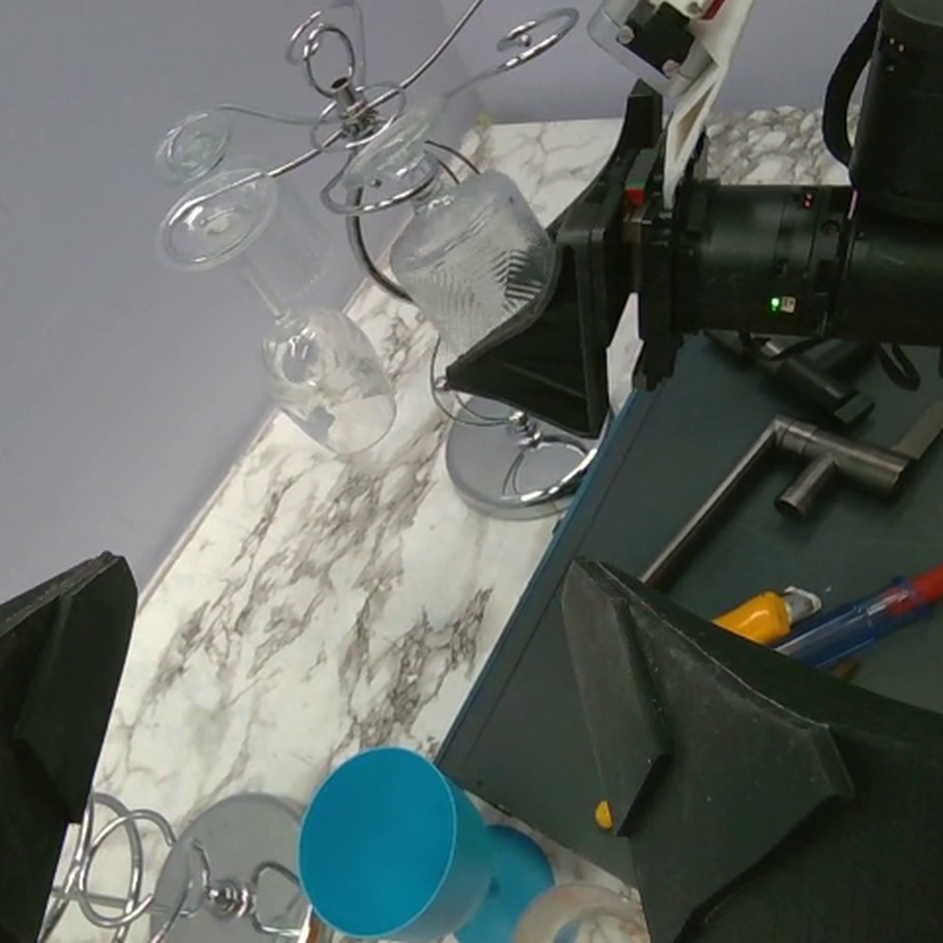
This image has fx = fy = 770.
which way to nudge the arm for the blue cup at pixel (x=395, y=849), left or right Hmm, right.
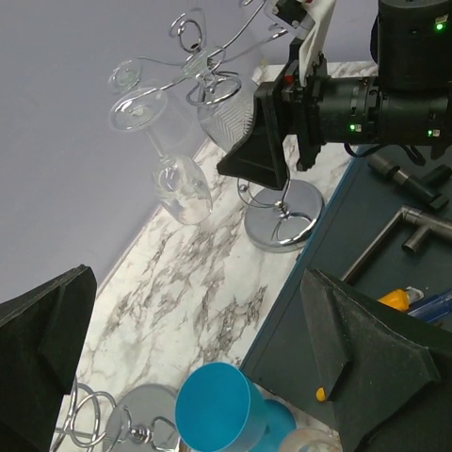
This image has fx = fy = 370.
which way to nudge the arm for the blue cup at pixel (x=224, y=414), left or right Hmm, right.
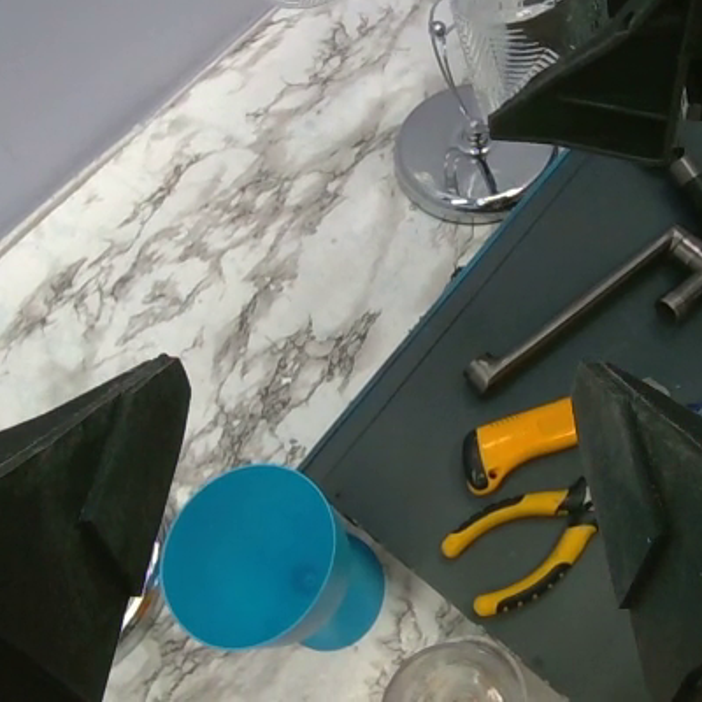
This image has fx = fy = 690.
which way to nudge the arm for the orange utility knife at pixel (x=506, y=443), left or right Hmm, right.
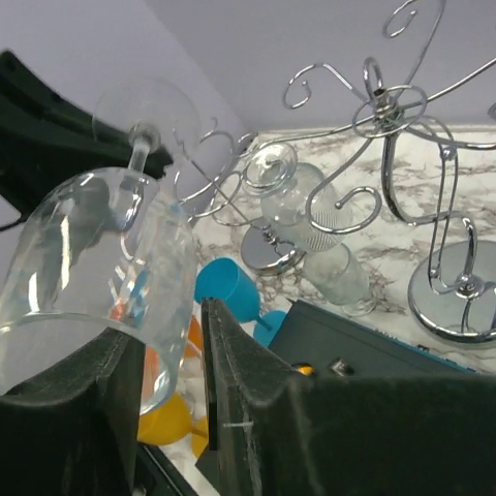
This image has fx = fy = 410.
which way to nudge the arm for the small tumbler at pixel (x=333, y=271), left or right Hmm, right.
